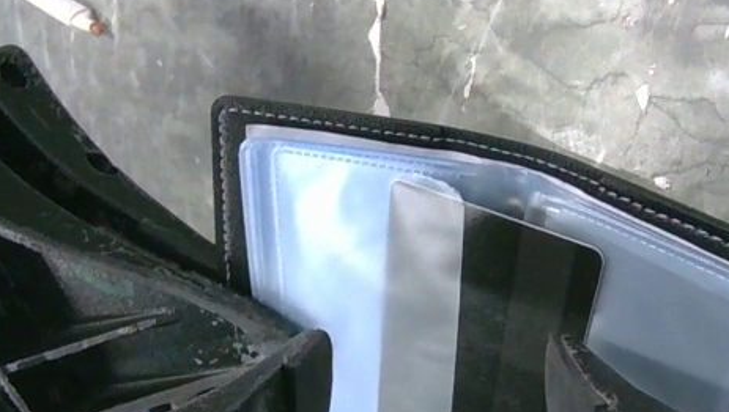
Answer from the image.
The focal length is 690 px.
In the real scene, point (x=266, y=162) and point (x=299, y=147) are separated by one centimetre, point to point.
The estimated depth of point (x=21, y=345) from the camera is twenty centimetres.
Of point (x=25, y=340) and point (x=299, y=147), the camera is closer to point (x=299, y=147).
As the crow flies, point (x=487, y=57) to point (x=25, y=340) is fifteen centimetres.
Between point (x=290, y=296) and point (x=309, y=62), the distance is eight centimetres.
The camera's distance to point (x=290, y=296) comes out to nineteen centimetres.
The camera's distance to point (x=309, y=62) comes out to twenty-three centimetres.
Looking through the camera, point (x=487, y=57) is about sixteen centimetres away.
